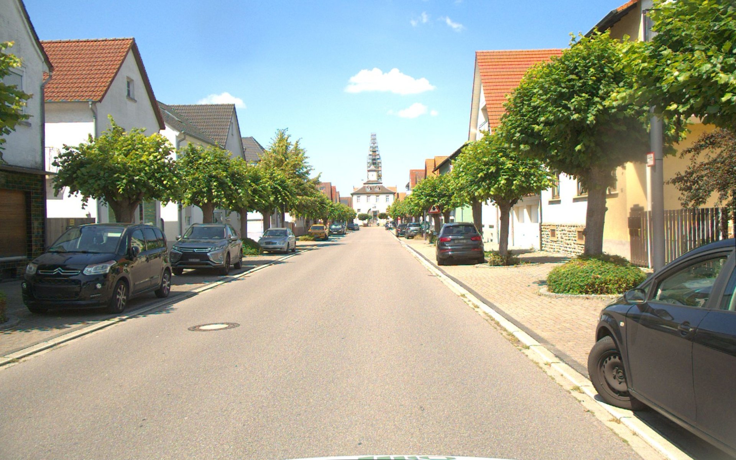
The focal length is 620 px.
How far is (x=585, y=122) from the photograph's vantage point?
1152 centimetres

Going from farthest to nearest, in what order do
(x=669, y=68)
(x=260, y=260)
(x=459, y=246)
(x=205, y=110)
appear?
(x=205, y=110), (x=260, y=260), (x=459, y=246), (x=669, y=68)

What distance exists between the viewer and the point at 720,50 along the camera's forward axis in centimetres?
542

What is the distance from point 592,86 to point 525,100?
2.34 meters

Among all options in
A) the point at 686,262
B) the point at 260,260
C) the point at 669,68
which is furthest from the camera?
the point at 260,260

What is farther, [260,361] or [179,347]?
[179,347]

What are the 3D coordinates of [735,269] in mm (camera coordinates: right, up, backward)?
(2226, -252, -3817)

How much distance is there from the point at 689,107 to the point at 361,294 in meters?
8.08

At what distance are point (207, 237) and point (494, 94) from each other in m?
23.9

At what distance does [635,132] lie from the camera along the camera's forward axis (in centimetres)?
1195

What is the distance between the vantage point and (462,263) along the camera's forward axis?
24.0 metres

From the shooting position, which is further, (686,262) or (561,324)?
(561,324)

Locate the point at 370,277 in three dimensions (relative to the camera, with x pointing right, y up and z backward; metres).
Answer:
(-0.11, -1.44, -18.34)

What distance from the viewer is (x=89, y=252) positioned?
38.5 ft

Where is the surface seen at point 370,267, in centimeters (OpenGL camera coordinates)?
(-14, -144, -2268)

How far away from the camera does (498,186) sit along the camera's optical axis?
20984mm

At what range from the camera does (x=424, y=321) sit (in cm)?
992

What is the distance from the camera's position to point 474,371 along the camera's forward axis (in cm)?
665

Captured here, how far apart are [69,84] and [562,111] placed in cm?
1984

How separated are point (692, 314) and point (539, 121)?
9.05 m

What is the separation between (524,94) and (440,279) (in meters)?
6.24

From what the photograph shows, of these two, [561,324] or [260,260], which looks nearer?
[561,324]

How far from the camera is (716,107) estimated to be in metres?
5.62
